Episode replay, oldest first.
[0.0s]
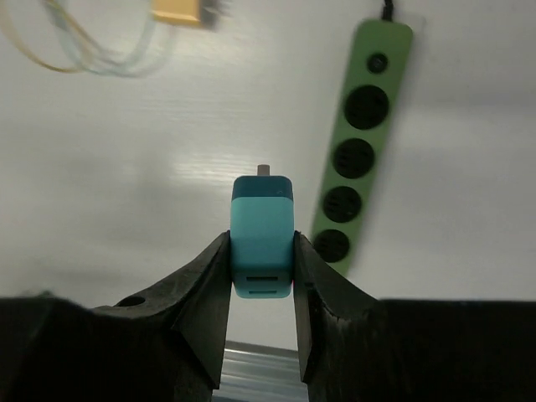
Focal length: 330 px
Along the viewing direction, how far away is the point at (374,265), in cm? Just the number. 36.0
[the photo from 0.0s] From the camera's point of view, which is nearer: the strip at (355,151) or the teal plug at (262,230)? teal plug
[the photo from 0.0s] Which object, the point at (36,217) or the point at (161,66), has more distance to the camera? point at (36,217)
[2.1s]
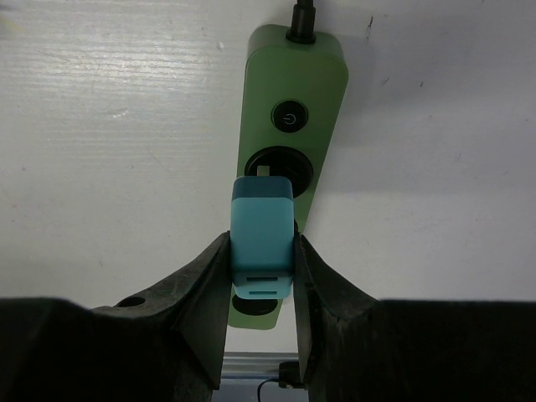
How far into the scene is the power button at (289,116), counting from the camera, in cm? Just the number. 15.5
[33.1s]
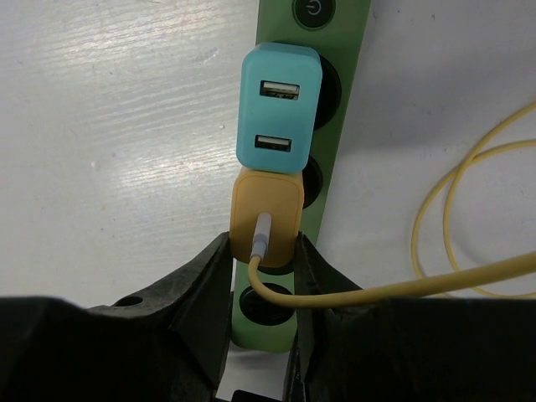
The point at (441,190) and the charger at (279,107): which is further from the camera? point at (441,190)
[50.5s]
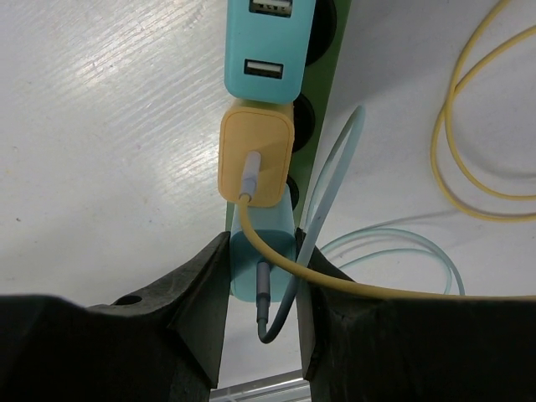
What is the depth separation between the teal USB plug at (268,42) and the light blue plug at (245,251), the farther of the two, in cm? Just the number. 2.9
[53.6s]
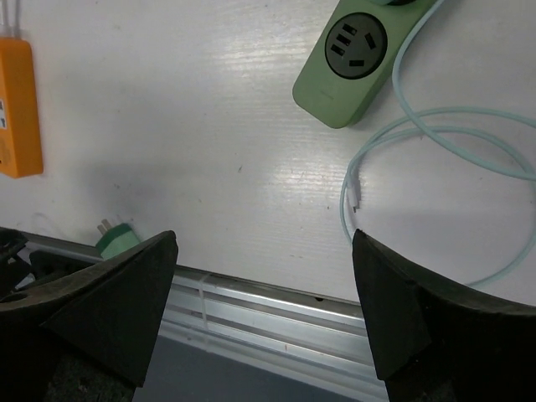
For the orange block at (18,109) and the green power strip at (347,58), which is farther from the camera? orange block
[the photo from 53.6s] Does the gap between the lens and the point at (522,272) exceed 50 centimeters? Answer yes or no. no
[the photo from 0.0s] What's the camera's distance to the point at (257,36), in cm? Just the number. 30.6
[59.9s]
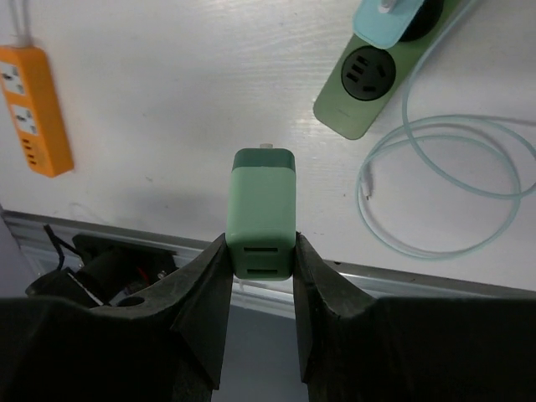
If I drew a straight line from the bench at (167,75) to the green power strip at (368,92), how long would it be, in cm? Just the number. 20.3
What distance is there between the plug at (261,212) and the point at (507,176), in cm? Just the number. 22.5
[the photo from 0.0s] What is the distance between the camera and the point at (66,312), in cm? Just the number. 3.5
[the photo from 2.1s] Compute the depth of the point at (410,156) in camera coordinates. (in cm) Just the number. 20.5
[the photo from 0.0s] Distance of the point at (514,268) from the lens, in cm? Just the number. 33.4
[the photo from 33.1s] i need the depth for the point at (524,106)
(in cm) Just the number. 17.1
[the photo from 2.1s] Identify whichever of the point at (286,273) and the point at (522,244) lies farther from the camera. point at (522,244)
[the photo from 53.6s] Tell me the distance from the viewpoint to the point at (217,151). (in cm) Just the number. 29.3
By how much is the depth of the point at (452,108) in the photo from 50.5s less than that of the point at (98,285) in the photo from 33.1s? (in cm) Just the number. 7.0
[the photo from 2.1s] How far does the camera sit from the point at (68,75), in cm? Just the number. 17.1
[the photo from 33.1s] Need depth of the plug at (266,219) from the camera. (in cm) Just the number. 12.9
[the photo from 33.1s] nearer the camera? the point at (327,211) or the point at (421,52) point at (421,52)
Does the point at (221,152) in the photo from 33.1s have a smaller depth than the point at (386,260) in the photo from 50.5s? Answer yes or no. yes
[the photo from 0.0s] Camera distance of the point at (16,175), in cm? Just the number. 40.7
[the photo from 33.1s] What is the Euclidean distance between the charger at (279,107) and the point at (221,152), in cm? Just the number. 8.7
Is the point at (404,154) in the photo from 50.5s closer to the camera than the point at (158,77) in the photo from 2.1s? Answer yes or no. no
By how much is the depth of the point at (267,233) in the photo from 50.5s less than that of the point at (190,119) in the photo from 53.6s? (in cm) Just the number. 16.9
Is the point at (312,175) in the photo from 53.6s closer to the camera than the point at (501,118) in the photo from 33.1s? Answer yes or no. no
